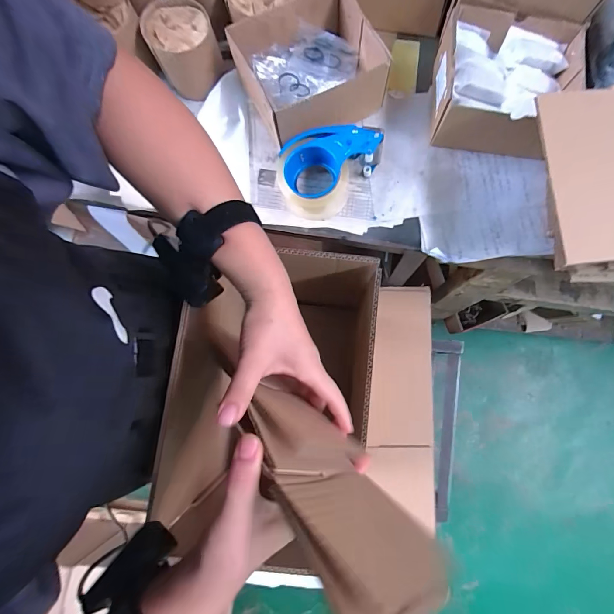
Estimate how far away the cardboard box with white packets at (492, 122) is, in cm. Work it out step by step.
Opposite edges: (435, 62), (579, 88)
Real span ≈ 22.6 cm
Apparent span = √((579 - 435)² + (88 - 62)²) = 146 px
Focal length ≈ 330 px
Distance from the camera = focal length · real span / apparent span = 330 · 22.6 / 146 = 51.1 cm
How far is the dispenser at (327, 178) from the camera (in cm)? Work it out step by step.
Opposite edges: (277, 163), (375, 163)
Real span ≈ 14.9 cm
Apparent span = 375 - 277 = 98 px
Distance from the camera = focal length · real span / apparent span = 330 · 14.9 / 98 = 50.2 cm
